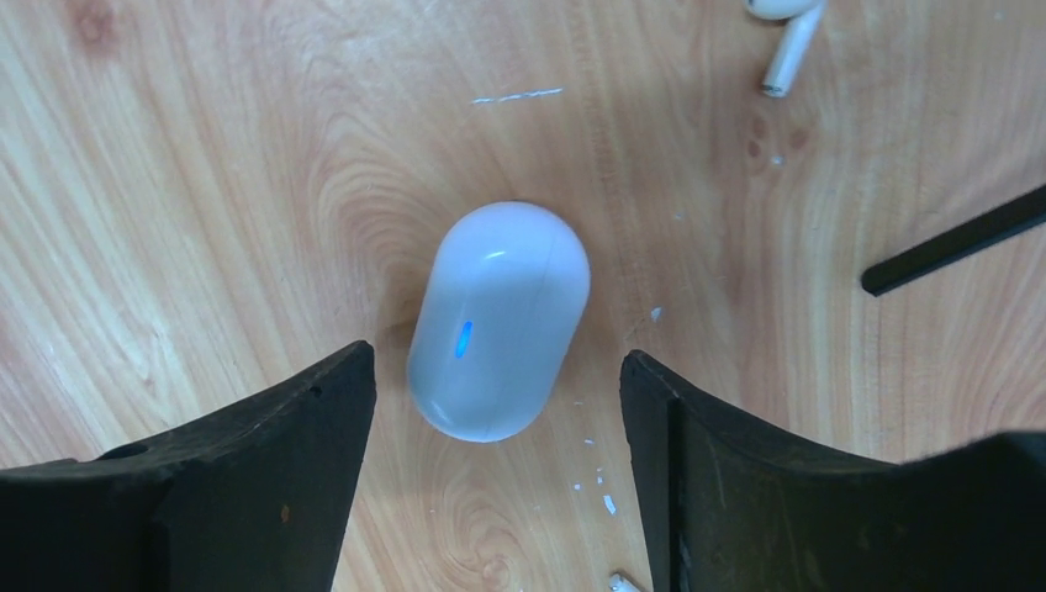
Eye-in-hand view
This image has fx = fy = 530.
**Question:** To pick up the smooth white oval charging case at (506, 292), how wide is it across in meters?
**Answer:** 0.038

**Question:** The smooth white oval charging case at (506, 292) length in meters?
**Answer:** 0.063

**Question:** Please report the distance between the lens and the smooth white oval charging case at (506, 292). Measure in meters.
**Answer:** 0.126

